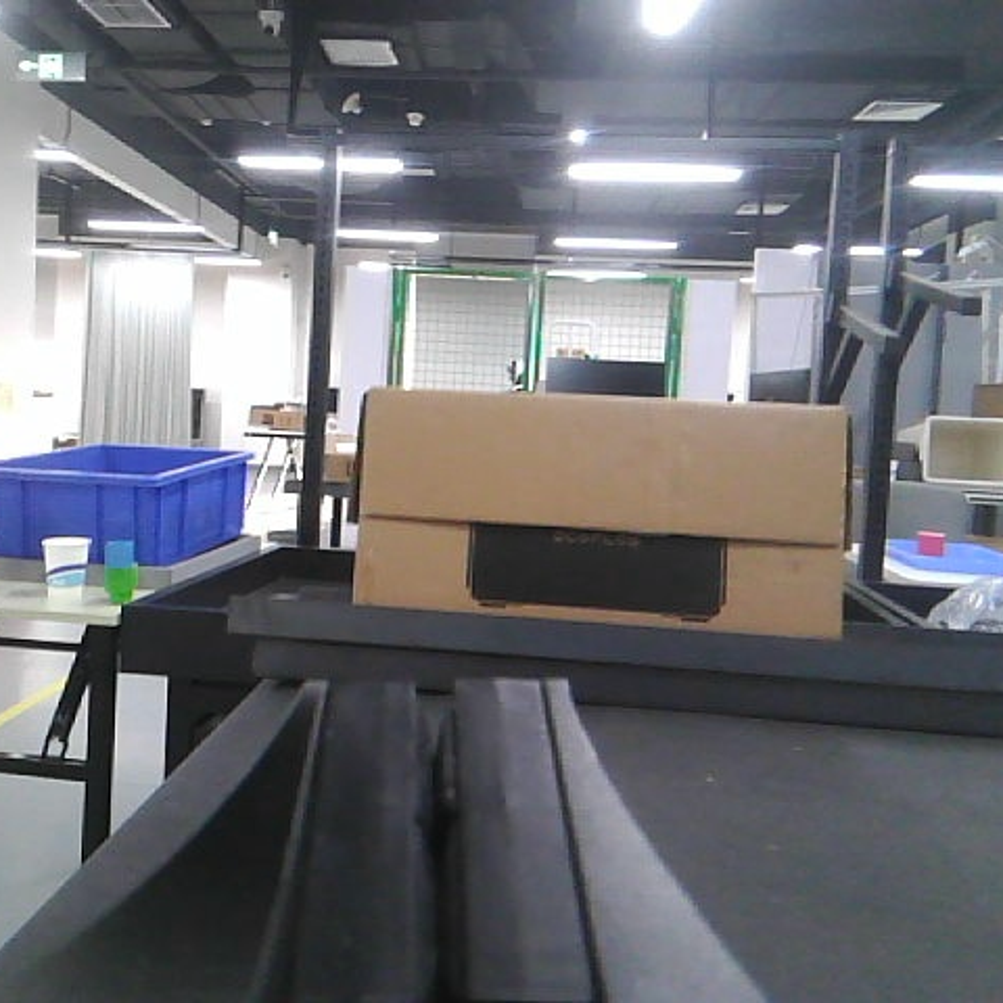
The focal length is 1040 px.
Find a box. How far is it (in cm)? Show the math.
Pixel: (567, 506)
Opposite edges: (361, 498), (843, 523)
Span in pixels = √((843 - 361)² + (523 - 498)²) = 483 px
Physical span ≈ 44.9 cm
Depth = focal length × physical span / span in pixels = 1040 × 44.9 / 483 = 96.7 cm
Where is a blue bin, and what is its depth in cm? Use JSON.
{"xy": [172, 500], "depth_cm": 167.8}
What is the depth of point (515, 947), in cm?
7.2
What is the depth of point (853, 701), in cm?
94.7
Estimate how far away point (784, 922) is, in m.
0.577
